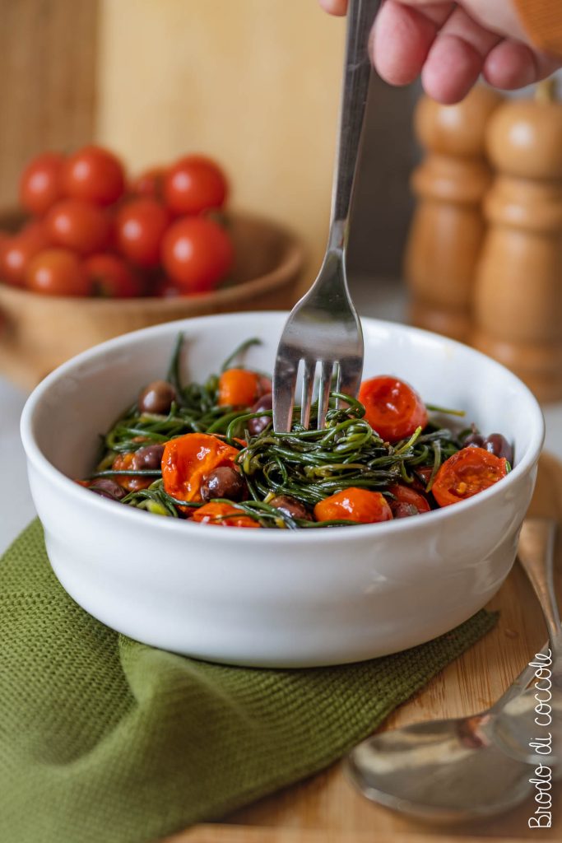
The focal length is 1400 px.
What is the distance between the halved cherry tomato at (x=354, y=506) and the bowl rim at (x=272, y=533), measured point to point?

48 millimeters

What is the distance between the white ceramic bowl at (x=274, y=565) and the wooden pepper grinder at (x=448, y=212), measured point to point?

377 millimeters

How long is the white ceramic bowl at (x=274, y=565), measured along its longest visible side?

152 millimeters

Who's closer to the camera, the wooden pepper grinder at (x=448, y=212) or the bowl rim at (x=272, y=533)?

the bowl rim

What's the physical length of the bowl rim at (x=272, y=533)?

162 millimeters

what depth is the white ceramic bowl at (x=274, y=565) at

415 millimeters

